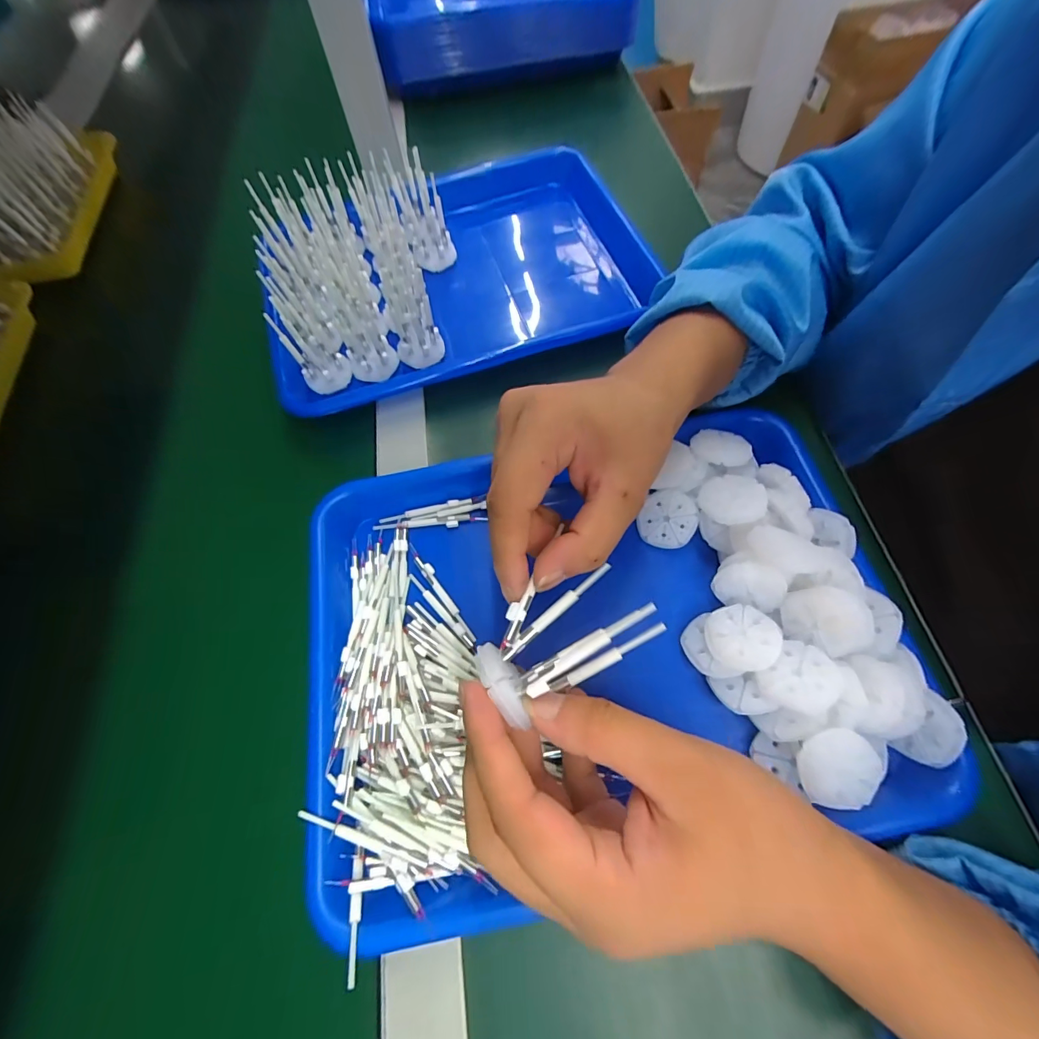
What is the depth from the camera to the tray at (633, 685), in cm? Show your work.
Opposite edges: (305, 907), (978, 760)
Actual span across the line of sight ≈ 40.7 cm
Span in pixels = sqrt((978 - 305)^2 + (907 - 760)^2) = 689 px
Focal length ≈ 440 px
Depth = focal length * actual span / span in pixels = 440 * 40.7 / 689 = 26.0 cm
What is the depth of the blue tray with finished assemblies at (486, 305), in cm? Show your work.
Opposite edges: (269, 344), (641, 236)
Actual span across the line of sight ≈ 34.1 cm
Span in pixels = sqrt((641 - 269)^2 + (344 - 236)^2) = 387 px
Depth = focal length * actual span / span in pixels = 440 * 34.1 / 387 = 38.8 cm
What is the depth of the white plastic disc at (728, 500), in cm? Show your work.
Opposite edges: (696, 500), (768, 500)
Actual span across the line of sight ≈ 4.4 cm
Span in pixels = 768 - 696 = 72 px
Depth = focal length * actual span / span in pixels = 440 * 4.4 / 72 = 26.9 cm
